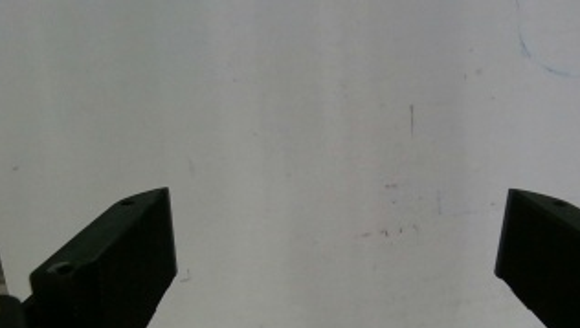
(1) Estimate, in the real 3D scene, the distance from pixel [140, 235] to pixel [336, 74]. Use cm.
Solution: Around 15.9 centimeters, point to point.
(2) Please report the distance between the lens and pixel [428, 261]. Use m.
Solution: I'd estimate 0.230 meters.
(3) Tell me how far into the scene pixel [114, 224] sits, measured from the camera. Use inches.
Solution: About 3.2 inches.
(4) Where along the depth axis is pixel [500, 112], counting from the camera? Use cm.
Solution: About 22.4 centimeters.
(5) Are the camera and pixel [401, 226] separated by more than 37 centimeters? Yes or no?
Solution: No.
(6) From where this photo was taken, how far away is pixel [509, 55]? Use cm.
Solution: It's about 22.1 centimeters away.
